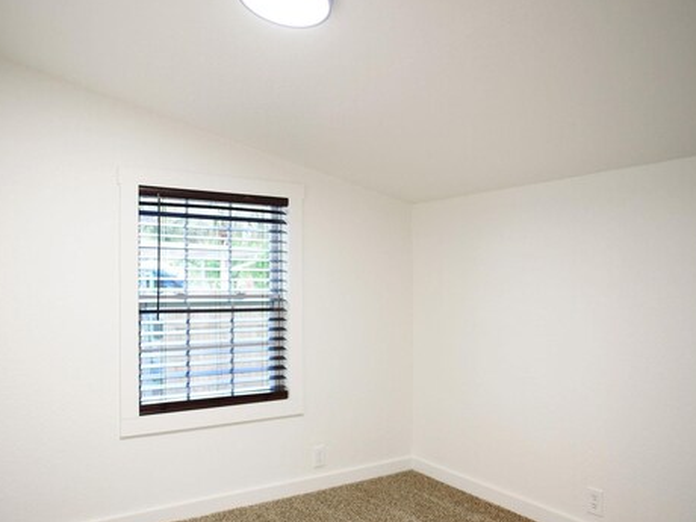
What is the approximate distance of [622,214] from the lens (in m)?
2.76

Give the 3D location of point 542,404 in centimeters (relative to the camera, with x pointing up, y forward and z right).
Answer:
(-79, 308, 106)

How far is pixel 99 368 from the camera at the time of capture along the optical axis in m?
2.70

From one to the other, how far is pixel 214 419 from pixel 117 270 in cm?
100

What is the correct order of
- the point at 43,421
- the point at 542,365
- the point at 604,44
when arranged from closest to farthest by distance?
the point at 604,44
the point at 43,421
the point at 542,365

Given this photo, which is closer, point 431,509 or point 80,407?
point 80,407

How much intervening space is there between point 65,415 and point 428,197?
2.54 m

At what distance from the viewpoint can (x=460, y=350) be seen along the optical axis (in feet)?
11.8

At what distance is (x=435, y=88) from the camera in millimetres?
2283

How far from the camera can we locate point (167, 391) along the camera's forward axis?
2.94 meters

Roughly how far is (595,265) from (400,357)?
4.93ft

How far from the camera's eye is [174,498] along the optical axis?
9.49 feet

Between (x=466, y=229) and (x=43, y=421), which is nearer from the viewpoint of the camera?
(x=43, y=421)

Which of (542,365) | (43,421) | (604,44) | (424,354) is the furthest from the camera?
(424,354)

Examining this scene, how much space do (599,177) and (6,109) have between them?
2.91m

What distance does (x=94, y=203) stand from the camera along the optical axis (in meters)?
2.73

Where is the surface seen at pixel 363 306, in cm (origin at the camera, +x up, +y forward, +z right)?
(-31, 371, 10)

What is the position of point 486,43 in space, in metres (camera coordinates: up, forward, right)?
(0.74, 1.93, 0.46)

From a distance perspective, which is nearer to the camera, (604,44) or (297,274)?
(604,44)

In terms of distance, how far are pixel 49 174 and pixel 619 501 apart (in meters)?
3.19

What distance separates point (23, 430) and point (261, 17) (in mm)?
2149

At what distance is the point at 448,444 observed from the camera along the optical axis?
3.64m

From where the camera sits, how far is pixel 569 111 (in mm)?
2287
